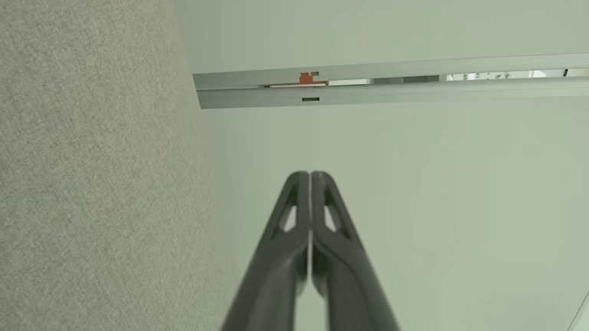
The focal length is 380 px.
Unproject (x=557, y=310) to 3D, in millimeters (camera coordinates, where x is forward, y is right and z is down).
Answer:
(1070, 766, 422)

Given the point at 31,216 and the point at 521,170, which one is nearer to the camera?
the point at 31,216

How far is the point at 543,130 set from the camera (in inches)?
30.20

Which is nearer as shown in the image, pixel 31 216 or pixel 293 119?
pixel 31 216

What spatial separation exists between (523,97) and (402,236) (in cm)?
41.7

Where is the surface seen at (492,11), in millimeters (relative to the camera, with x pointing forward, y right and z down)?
(643, 347, -269)

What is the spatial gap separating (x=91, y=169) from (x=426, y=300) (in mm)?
1050

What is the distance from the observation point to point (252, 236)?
3.111 feet

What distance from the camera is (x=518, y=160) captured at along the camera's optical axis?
0.809 meters

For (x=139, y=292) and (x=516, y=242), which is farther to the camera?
(x=516, y=242)

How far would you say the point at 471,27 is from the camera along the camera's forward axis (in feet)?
2.167

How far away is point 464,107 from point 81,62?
2.323 feet

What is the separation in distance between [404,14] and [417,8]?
0.024 m

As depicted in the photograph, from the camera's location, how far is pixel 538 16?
642mm

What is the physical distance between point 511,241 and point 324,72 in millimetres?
646

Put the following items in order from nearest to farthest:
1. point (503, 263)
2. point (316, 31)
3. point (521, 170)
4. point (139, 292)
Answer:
1. point (139, 292)
2. point (316, 31)
3. point (521, 170)
4. point (503, 263)

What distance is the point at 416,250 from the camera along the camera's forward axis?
963mm

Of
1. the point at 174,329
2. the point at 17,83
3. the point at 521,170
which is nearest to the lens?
the point at 17,83

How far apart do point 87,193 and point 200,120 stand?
0.751ft

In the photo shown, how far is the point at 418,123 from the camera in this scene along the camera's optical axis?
2.530 feet

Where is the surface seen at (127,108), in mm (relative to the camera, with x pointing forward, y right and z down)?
(272, -121, -42)

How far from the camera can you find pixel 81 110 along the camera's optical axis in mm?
221

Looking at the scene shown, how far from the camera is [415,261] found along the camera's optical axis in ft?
3.232
